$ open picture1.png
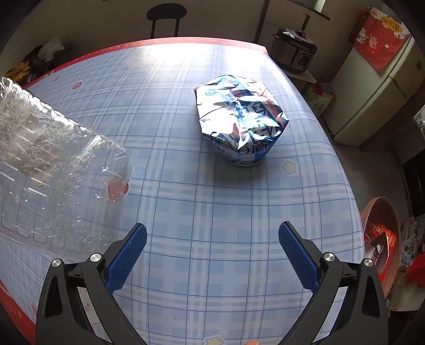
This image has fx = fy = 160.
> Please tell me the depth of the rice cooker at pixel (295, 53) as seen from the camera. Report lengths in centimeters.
64.1
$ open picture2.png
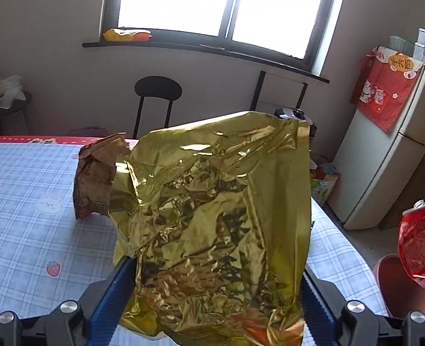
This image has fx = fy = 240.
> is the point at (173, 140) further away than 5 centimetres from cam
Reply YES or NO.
YES
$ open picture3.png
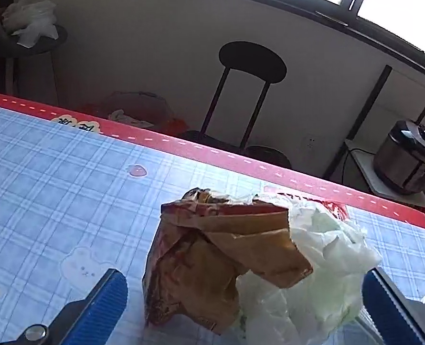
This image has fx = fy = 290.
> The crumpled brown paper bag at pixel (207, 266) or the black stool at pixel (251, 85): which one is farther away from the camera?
black stool
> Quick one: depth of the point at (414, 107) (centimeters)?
121.5
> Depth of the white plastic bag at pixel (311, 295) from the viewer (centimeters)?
22.0
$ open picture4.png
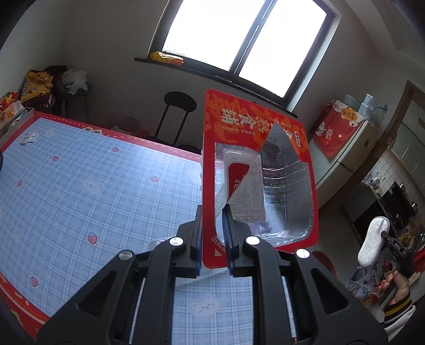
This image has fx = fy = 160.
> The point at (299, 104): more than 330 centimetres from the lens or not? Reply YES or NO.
NO
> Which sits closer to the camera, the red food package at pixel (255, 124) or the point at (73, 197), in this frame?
red food package at pixel (255, 124)
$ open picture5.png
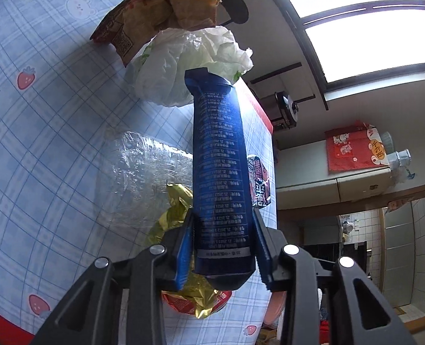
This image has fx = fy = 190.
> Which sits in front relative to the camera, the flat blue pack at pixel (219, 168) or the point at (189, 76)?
flat blue pack at pixel (219, 168)
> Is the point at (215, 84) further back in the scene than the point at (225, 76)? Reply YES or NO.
NO
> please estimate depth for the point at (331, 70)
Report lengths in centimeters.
119.6
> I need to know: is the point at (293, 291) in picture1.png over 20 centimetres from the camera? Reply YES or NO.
NO
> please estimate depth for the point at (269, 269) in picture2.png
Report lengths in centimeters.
8.8
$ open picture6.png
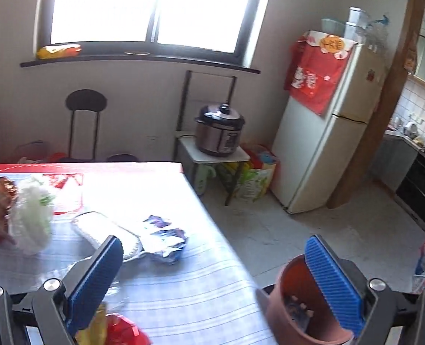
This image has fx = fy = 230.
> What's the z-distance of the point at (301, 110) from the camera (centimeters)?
151.6
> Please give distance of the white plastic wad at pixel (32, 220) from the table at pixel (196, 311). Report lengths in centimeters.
33.4
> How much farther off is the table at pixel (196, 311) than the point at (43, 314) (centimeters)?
28.7
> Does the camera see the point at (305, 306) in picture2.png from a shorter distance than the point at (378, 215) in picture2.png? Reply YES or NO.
YES
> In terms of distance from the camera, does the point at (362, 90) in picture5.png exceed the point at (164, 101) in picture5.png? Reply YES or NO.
YES
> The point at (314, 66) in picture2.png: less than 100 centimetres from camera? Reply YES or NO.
NO
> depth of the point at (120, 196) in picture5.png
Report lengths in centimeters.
17.8
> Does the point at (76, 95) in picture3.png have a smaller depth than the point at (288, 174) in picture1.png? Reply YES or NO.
NO
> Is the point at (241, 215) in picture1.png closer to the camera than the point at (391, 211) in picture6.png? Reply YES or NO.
YES
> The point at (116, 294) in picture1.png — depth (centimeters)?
10.3
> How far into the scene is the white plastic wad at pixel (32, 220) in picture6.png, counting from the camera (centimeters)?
30.9
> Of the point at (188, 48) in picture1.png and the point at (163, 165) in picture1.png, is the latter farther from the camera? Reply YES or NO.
NO
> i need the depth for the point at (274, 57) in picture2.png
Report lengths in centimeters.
147.5
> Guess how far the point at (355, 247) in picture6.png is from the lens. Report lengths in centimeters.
155.3
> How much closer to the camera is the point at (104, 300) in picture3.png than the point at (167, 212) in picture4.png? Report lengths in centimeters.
30.8
